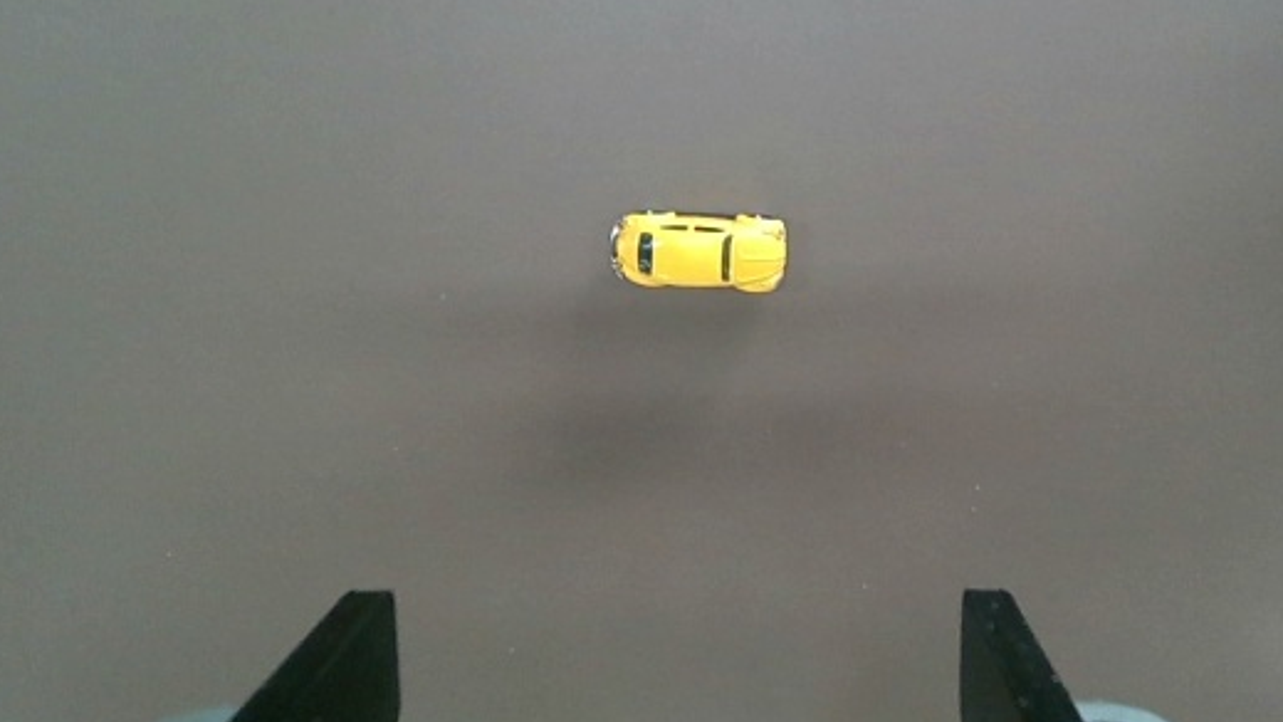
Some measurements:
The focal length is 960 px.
What does the car located at (698,250) measure across? approximately 4.4 centimeters
How long is the car located at (698,250) at its longest point? approximately 10.9 centimeters
Find the distance between the car located at (698,250) and the camera. approximately 58.5 centimeters
